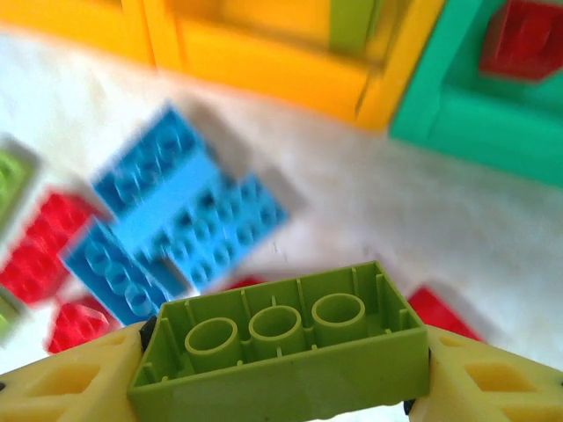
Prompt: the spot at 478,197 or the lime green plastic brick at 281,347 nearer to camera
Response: The closer one is the lime green plastic brick at 281,347.

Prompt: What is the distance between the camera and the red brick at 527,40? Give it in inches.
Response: About 6.3 inches.

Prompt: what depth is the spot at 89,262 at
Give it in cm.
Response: About 18.8 centimetres.

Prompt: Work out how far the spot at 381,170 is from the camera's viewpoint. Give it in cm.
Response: It's roughly 19.3 centimetres from the lens.

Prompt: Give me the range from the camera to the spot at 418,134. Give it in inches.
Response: 6.1 inches from the camera.

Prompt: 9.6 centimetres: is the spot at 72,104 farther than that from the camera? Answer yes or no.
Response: Yes.

